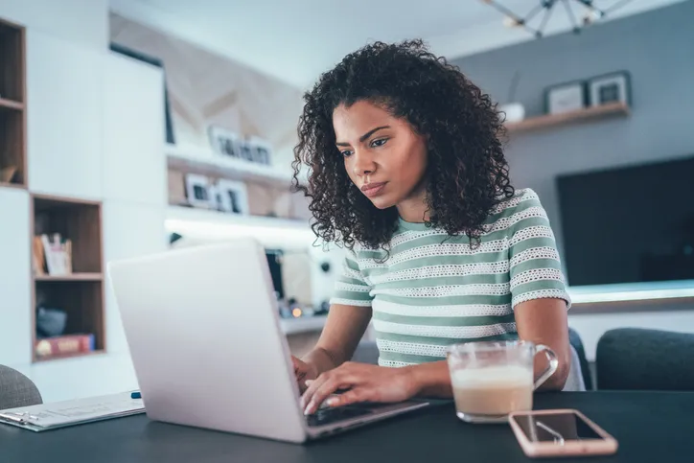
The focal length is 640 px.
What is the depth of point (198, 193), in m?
4.051
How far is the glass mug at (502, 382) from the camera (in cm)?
74.1
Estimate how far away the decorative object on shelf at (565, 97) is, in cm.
423.0
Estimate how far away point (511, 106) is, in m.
4.359
